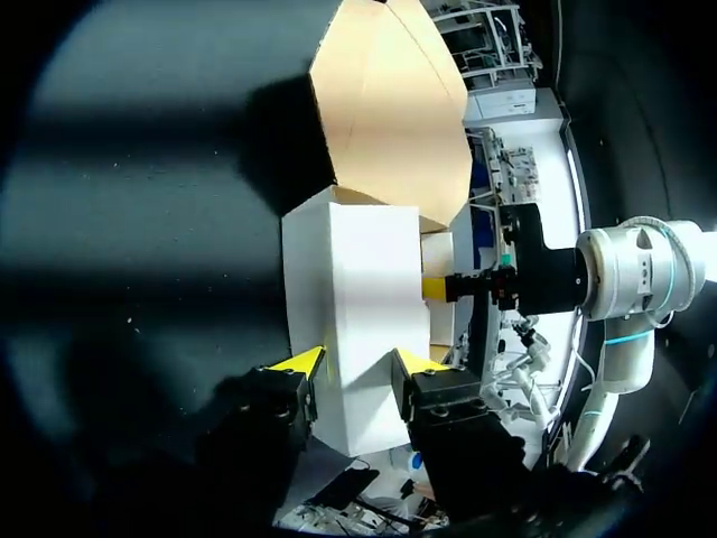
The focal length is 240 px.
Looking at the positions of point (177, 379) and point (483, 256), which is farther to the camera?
point (483, 256)

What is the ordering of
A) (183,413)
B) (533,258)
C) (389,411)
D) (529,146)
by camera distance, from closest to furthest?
(183,413) → (389,411) → (533,258) → (529,146)

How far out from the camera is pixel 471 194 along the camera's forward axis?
3897mm

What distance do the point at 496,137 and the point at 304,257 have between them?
16.778ft

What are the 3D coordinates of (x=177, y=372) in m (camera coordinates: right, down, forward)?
(-0.079, 0.047, 0.071)

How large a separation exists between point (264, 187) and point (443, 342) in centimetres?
24.0

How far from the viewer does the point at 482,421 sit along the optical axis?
0.055 m

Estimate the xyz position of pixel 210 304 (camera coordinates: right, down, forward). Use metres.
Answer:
(-0.067, 0.018, 0.089)

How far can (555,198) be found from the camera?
3.427 metres

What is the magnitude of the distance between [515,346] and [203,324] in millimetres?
4672

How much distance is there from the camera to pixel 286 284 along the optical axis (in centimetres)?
12.2

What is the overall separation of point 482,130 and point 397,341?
4987mm

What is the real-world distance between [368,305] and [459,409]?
0.060 metres

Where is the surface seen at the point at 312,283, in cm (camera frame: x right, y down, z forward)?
(-2.2, 0.9, 10.7)

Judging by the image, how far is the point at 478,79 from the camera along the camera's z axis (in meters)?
2.534

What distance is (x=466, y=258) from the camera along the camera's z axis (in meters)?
0.560

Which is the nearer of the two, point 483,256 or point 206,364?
point 206,364

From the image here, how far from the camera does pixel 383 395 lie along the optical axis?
10.5 centimetres

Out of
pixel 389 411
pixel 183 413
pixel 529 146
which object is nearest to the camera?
pixel 183 413

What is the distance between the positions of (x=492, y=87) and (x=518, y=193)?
7.214 feet

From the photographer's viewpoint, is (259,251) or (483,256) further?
(483,256)

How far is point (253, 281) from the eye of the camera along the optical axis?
109 millimetres

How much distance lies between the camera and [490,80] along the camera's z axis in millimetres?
2449
